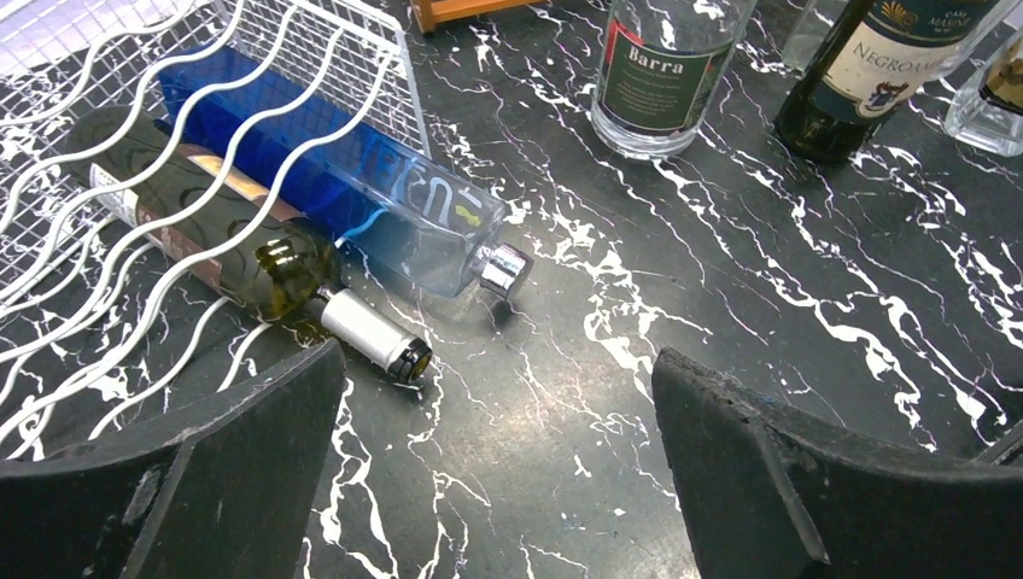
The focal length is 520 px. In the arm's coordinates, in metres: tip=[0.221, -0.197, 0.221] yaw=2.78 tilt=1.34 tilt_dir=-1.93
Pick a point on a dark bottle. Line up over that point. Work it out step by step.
Dark bottle: at (886, 48)
Going straight down, the gripper lands at: (494, 465)
Gap right in the image ≈ 0.255 m
Gap up in the image ≈ 0.245 m
Image right, in the arm's axes = (cos(yaw), sin(yaw)) = (cos(2.78), sin(2.78)) = (-0.935, 0.354)
Image up, in the arm's axes = (-sin(yaw), cos(yaw)) = (-0.354, -0.935)
Move = gap right · image right + gap up · image up = 0.255 · (-0.935, 0.354) + 0.245 · (-0.354, -0.935) = (-0.325, -0.139) m
Target = tip + move = (0.221, -0.197) + (-0.325, -0.139) = (-0.104, -0.336) m
Distance to move = √((-0.325)² + (-0.139)²) = 0.353 m
Lined up to begin with (within 0.02 m)? 0.353 ≥ 0.02, so no
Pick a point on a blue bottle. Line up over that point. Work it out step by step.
Blue bottle: at (385, 199)
Going straight down, the gripper lands at: (494, 465)
Gap right in the image ≈ -0.070 m
Gap up in the image ≈ 0.150 m
Image right, in the arm's axes = (cos(yaw), sin(yaw)) = (cos(2.78), sin(2.78)) = (-0.935, 0.354)
Image up, in the arm's axes = (-sin(yaw), cos(yaw)) = (-0.354, -0.935)
Move = gap right · image right + gap up · image up = -0.070 · (-0.935, 0.354) + 0.150 · (-0.354, -0.935) = (0.012, -0.165) m
Target = tip + move = (0.221, -0.197) + (0.012, -0.165) = (0.233, -0.362) m
Distance to move = √(0.012² + (-0.165)²) = 0.165 m
Lined up to begin with (within 0.02 m)? 0.165 ≥ 0.02, so no
